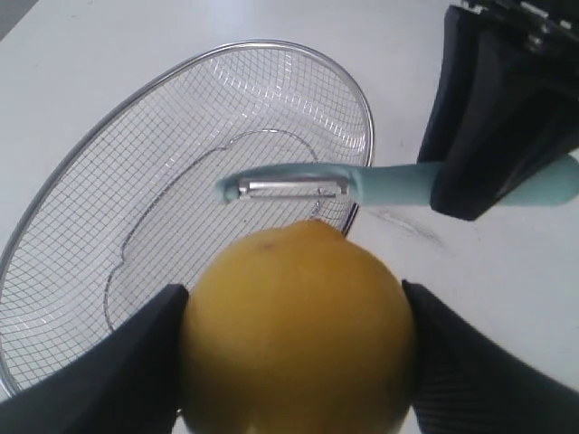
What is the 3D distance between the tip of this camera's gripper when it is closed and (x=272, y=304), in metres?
0.034

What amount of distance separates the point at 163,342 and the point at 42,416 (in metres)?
0.032

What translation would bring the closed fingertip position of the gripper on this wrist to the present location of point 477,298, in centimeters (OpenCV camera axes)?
(12.5, 3.6, 18.1)

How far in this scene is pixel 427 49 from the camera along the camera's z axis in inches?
15.80

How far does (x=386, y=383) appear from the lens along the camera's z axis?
0.087 metres

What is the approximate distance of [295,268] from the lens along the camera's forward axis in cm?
9.2

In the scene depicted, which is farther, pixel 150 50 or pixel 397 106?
pixel 150 50

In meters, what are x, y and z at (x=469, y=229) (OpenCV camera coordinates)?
(0.131, 0.023, 0.323)

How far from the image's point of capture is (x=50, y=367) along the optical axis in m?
0.302

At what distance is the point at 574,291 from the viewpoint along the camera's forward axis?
0.289m

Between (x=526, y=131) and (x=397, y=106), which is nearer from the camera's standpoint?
(x=526, y=131)

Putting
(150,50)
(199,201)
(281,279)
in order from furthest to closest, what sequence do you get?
(150,50)
(199,201)
(281,279)

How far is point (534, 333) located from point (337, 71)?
8.62 inches

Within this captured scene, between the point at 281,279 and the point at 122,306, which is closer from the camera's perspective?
the point at 281,279

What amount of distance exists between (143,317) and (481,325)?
0.847 feet

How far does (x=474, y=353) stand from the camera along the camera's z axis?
0.082 m

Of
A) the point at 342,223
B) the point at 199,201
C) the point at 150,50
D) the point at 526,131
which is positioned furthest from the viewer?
the point at 150,50

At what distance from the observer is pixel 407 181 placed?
15.4 cm

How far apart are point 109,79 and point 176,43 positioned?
78 mm

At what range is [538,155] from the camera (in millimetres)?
134

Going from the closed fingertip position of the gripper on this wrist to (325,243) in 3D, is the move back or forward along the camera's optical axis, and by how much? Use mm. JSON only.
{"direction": "back", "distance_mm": 19}

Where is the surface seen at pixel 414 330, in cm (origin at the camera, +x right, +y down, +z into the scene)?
(2.8, 3.0, 9.9)

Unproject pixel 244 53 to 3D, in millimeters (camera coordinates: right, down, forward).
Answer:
(-36, -120, 375)

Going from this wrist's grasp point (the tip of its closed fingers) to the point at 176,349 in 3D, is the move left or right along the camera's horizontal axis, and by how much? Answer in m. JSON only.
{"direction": "left", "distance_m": 0.027}

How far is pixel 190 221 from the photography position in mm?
370

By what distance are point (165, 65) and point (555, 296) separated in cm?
38.9
